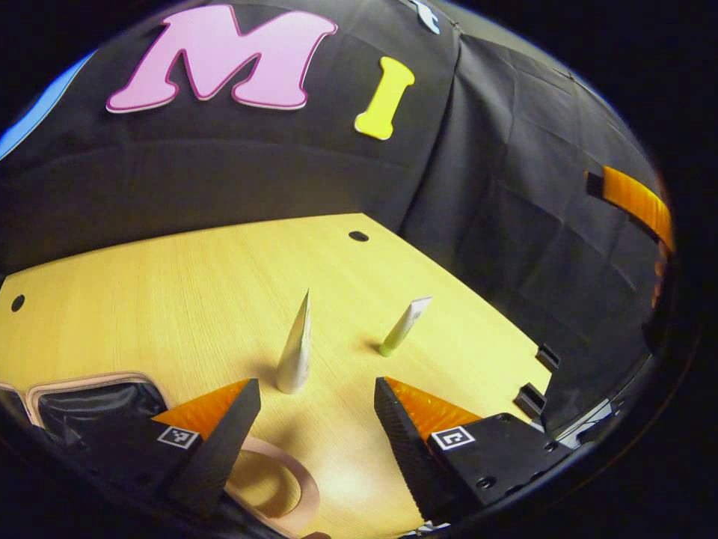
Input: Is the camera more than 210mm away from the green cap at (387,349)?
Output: Yes.
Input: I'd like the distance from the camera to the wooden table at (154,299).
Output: Somewhere near 259mm.
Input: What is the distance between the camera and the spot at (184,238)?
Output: It's roughly 396mm from the lens.
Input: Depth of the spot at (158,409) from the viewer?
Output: 131mm, roughly.
